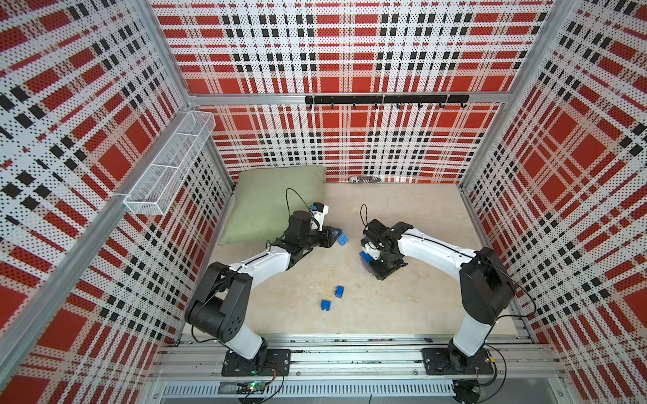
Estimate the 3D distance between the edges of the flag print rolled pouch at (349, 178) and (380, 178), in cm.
15.7
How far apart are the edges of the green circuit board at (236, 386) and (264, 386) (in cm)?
10.4
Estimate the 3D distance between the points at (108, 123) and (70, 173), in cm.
16.4
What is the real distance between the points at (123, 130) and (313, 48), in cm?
60.1
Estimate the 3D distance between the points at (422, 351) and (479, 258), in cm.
42.4
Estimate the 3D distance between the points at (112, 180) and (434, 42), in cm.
101.1
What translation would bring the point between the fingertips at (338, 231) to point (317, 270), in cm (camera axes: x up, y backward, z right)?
-15.3, -5.7, -8.3
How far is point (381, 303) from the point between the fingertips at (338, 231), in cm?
29.4
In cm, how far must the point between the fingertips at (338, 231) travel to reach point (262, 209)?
32.4
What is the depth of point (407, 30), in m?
0.765
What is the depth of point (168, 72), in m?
0.823
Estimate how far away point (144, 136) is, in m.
0.738
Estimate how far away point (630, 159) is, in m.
0.564
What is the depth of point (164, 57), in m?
0.788
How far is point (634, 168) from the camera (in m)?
0.557
